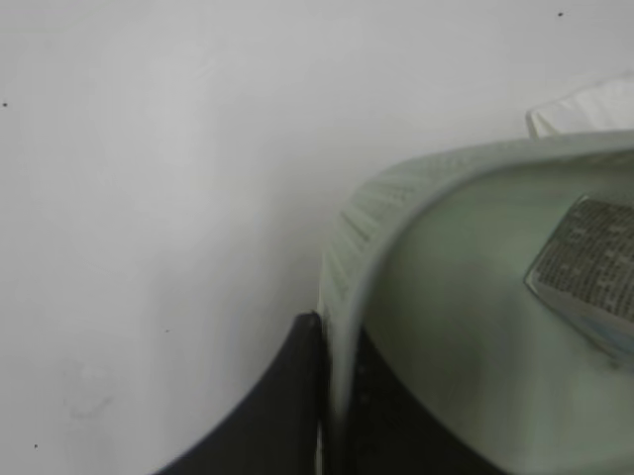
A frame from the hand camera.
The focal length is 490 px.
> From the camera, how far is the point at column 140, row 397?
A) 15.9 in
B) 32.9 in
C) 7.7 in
C
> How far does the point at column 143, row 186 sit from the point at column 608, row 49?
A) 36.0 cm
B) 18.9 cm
B
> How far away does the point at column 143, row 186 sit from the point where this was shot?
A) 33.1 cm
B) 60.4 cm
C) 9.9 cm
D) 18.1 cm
D
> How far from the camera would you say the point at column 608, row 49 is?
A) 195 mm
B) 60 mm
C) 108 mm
A
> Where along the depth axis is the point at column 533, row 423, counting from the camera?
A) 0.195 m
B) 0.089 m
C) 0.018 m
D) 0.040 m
A
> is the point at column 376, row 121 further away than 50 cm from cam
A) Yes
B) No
B
